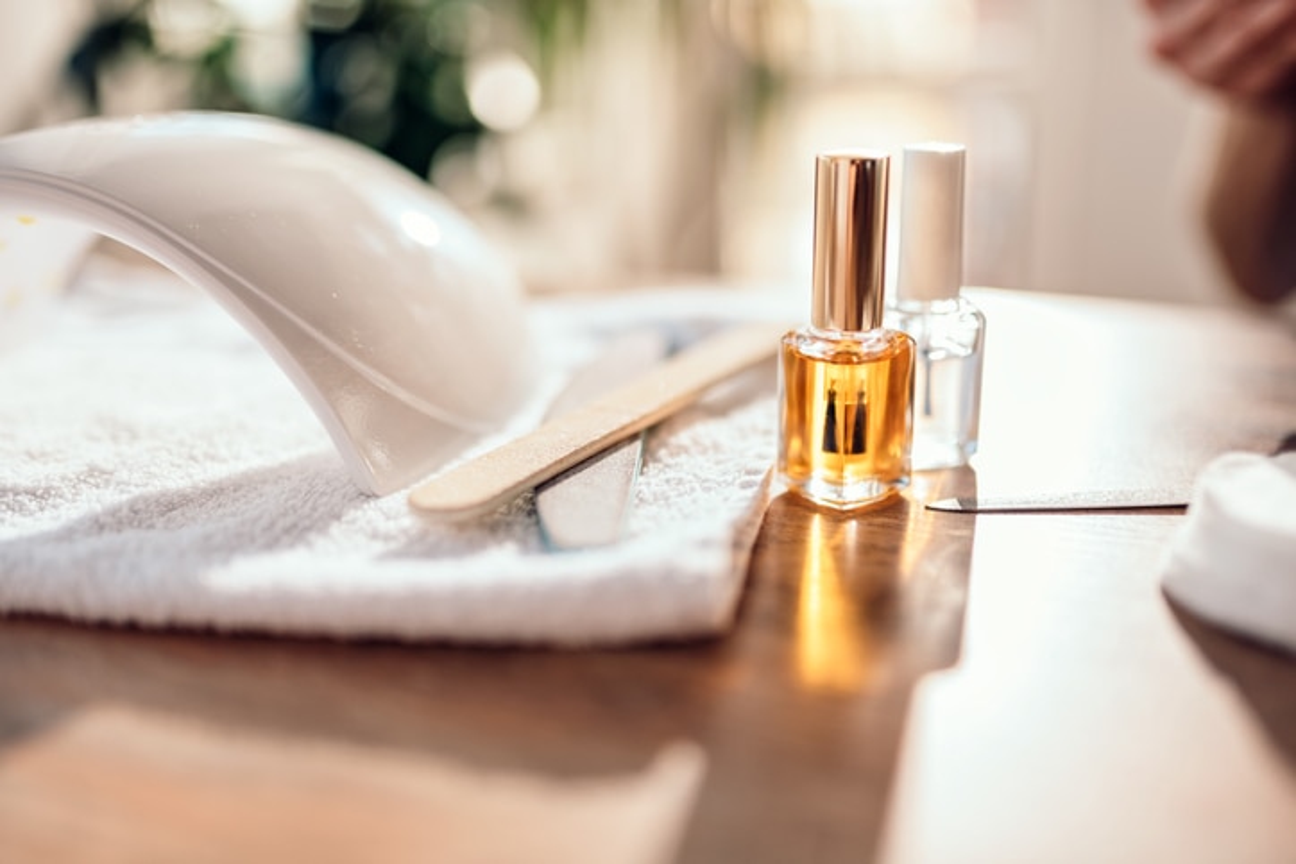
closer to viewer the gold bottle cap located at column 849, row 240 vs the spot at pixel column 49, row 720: The spot at pixel column 49, row 720
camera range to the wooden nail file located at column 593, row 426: 427 millimeters
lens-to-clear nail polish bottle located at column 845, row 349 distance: 405 millimeters
